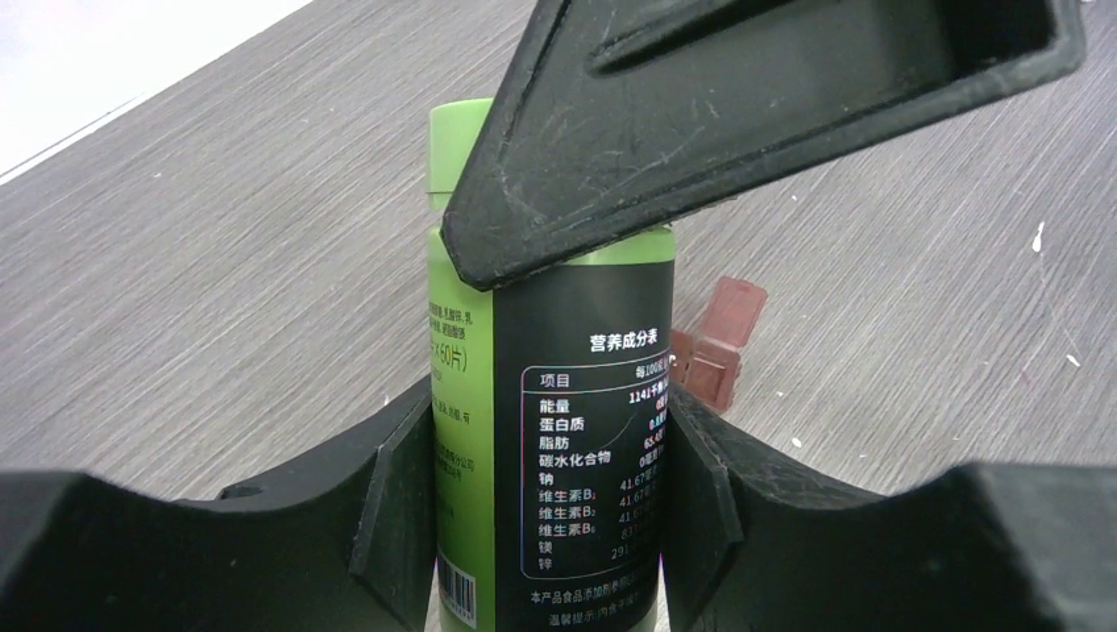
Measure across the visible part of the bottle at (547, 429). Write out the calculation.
Physical size ≈ 4.5 cm
Edges: (435, 429), (665, 429)
Apparent size = 665 − 435 = 230 px
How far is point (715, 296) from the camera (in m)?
0.321
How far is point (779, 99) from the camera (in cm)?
7.6
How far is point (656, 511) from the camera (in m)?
0.114
